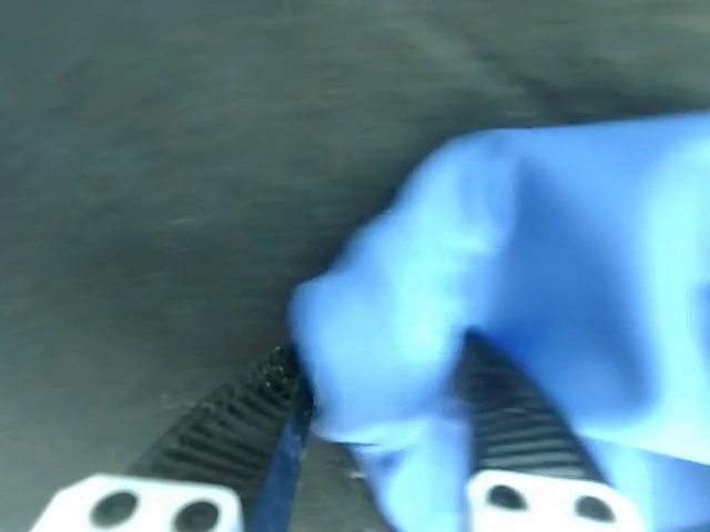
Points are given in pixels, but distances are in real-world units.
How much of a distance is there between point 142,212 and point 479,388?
0.356 ft

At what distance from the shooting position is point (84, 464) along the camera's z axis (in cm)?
18.9

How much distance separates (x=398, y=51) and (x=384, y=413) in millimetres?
90

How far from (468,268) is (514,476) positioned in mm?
52

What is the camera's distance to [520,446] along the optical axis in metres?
0.09

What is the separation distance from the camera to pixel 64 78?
0.14 m

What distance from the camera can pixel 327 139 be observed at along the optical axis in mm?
142

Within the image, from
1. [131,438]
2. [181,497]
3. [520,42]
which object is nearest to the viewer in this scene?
[181,497]

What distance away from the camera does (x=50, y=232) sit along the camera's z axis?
0.507 ft

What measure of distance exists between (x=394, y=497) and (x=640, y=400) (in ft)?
0.21

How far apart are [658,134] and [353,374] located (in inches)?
3.24

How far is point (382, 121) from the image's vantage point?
0.14 metres

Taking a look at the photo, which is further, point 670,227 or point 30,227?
point 30,227

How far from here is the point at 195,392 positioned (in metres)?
0.17

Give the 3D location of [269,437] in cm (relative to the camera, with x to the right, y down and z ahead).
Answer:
(-1.5, 3.3, 9.3)

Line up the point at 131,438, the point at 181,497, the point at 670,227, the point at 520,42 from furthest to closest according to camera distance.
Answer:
the point at 131,438 → the point at 520,42 → the point at 670,227 → the point at 181,497

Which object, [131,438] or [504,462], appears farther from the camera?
[131,438]

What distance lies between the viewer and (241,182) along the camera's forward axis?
147 millimetres

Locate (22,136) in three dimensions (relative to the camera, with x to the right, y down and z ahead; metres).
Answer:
(-0.093, -0.035, 0.144)

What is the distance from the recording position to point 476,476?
0.263 feet

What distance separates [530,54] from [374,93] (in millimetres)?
41

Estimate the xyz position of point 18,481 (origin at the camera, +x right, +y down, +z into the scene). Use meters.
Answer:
(-0.126, 0.085, 0.191)

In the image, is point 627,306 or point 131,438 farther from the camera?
point 131,438
